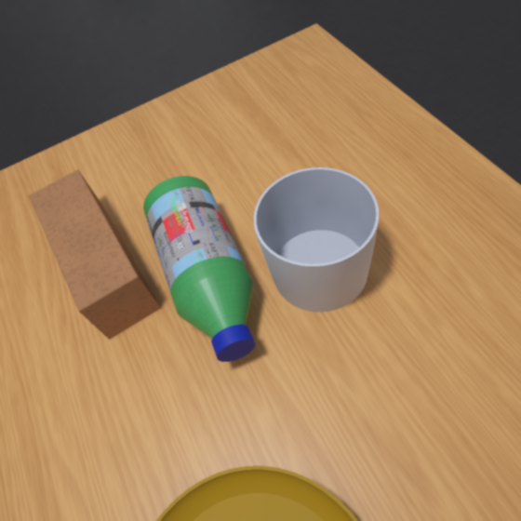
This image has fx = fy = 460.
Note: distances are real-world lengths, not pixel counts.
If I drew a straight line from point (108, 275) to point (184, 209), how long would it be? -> 0.079 meters
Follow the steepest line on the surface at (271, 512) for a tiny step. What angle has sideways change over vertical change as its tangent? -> 90 deg
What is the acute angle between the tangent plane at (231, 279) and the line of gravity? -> 44 deg
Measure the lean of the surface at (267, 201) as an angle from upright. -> 2 deg
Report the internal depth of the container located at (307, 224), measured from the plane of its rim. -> 0.074 meters
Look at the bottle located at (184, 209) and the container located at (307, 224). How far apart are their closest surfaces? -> 0.016 meters
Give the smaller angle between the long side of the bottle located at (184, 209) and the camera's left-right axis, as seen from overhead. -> 68 deg
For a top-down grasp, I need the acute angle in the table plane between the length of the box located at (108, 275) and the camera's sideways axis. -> 58 deg
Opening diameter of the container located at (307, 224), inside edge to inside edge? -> 0.086 meters
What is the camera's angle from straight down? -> 34 deg
